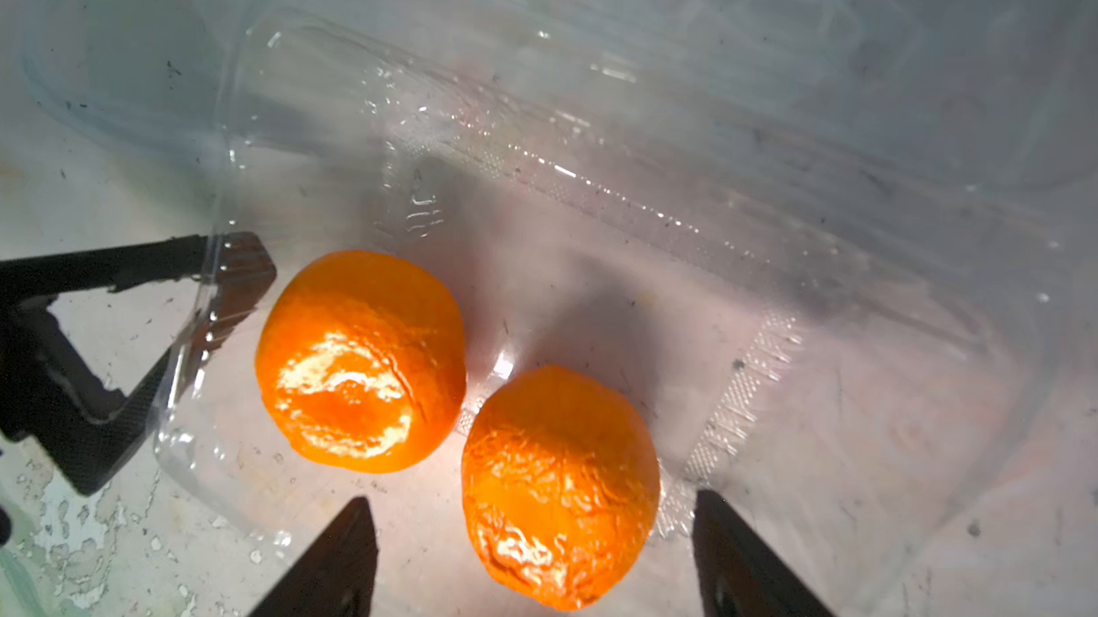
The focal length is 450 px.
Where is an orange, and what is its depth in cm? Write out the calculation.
Location: (362, 370)
Edge pixels: (260, 339), (465, 382)
Span in the image = √((465 - 260)² + (382 - 339)²) = 209 px
Physical span ≈ 6.0 cm
Depth = focal length × physical span / span in the image = 450 × 6.0 / 209 = 12.9 cm
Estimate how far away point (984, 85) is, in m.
0.112
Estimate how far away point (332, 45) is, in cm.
15.9
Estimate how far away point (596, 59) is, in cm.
13.6
